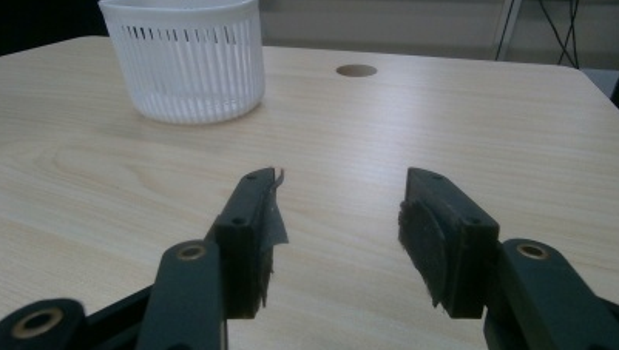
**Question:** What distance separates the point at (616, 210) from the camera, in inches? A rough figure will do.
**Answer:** 7 inches

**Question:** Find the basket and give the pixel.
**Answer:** (186, 59)

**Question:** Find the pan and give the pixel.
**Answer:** pan not found

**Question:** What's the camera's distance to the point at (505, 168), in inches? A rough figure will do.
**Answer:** 9 inches

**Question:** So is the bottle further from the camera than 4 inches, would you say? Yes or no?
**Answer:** no bottle visible

